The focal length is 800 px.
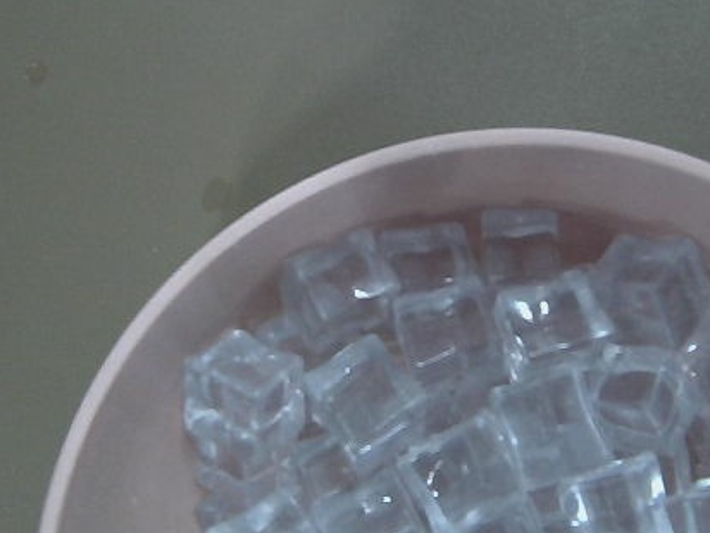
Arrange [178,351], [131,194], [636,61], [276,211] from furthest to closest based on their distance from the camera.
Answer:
[131,194], [636,61], [178,351], [276,211]

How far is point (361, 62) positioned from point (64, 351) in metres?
0.135

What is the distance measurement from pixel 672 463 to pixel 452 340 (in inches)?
2.47

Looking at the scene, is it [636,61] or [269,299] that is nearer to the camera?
[269,299]

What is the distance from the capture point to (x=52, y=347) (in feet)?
0.888

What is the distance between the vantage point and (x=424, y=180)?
0.585ft

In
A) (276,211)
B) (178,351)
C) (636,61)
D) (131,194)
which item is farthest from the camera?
(131,194)

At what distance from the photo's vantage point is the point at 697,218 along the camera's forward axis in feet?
0.565

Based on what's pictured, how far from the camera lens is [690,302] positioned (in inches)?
7.63

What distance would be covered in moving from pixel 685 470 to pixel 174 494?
0.129 metres

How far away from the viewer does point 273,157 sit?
0.261m

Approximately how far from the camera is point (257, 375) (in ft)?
0.664

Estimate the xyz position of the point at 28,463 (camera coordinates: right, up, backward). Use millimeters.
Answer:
(-106, -64, -272)

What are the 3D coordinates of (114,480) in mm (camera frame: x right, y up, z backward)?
(-54, -48, -187)

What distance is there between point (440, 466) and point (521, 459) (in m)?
0.020

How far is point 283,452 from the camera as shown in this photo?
7.94 inches

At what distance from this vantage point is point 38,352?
27.1cm

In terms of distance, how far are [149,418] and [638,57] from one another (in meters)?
0.181

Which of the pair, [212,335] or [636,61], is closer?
[212,335]

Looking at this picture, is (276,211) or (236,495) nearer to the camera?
(276,211)

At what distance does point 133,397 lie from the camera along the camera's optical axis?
184mm

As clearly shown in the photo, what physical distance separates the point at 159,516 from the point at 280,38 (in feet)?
0.488

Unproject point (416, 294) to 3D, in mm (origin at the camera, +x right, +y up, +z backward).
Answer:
(15, -7, -201)
